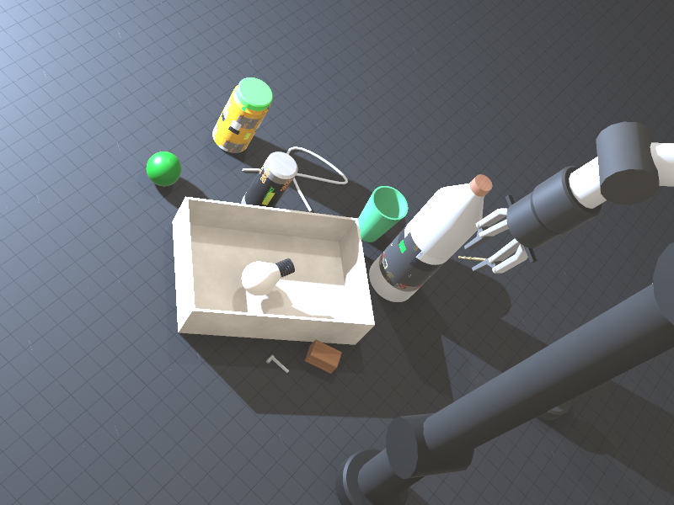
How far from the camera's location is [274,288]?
5.276 feet

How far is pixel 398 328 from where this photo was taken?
5.493 ft

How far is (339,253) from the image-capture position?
1700 millimetres

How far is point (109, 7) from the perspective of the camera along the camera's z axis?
1771 millimetres

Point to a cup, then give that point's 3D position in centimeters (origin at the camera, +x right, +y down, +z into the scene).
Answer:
[383, 205], at (8.2, -8.2, 173.3)

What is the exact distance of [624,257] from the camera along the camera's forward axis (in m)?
2.001

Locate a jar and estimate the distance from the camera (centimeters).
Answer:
(243,115), 163.0 centimeters

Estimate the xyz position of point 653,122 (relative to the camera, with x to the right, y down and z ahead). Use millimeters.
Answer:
(732, -301, 2277)

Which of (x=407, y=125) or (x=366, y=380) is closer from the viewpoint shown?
(x=366, y=380)

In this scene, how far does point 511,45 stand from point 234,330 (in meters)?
1.058

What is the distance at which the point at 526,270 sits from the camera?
6.132 ft

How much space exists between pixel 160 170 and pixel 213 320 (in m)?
0.273

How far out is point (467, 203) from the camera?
149.6 cm

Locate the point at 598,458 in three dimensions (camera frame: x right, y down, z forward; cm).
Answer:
(45.5, 35.8, 171.1)

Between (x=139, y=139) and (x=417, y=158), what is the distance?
0.547m

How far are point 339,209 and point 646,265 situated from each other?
2.262 feet

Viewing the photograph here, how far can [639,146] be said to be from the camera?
117.1cm

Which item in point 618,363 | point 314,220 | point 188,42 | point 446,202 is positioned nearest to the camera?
point 618,363

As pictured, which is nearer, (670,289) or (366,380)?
(670,289)
